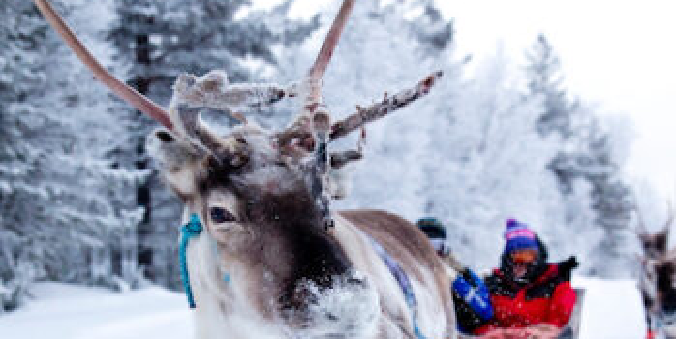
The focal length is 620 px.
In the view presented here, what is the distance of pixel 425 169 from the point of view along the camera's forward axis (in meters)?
20.1

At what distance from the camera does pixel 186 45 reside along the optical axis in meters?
14.7

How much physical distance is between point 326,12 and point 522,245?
14.8 meters

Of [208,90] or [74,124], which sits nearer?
[208,90]

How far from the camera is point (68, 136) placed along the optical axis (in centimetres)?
1401

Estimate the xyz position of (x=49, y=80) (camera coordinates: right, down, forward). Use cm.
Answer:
(-557, -171, 1372)

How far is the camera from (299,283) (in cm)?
170

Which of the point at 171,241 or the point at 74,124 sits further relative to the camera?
the point at 171,241

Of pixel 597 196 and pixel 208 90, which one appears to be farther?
pixel 597 196

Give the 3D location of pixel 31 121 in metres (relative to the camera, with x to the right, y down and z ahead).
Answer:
(-5.67, -0.86, 13.16)

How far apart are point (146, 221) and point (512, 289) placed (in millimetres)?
12591

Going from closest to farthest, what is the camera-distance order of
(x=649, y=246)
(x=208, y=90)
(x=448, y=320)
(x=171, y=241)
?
1. (x=208, y=90)
2. (x=448, y=320)
3. (x=649, y=246)
4. (x=171, y=241)

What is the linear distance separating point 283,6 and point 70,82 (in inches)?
208

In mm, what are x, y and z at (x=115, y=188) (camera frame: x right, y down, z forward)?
(-5069, 505, 15699)

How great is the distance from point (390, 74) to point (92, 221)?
27.1 feet

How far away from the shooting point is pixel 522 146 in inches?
880

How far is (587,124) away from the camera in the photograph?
3411 cm

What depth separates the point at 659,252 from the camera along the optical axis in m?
6.54

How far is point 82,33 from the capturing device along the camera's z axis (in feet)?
44.1

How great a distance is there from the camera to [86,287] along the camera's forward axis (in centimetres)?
1436

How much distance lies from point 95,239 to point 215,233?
537 inches

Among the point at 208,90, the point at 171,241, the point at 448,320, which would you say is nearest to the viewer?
the point at 208,90

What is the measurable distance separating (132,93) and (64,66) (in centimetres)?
1289
